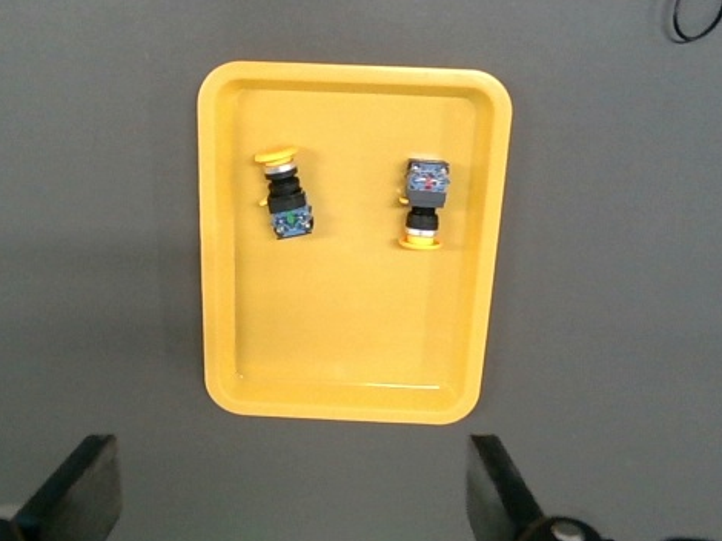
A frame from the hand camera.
Prompt: Along the viewing direction, how far away is the spot at [357, 132]? Round it.
Response: roughly 21 in

Prompt: Along the viewing direction, how far away is the spot at [226, 112]? Round it.
Response: roughly 20 in

Prompt: Along the viewing direction, how far away is the spot at [245, 526]? Round it.
Response: roughly 26 in

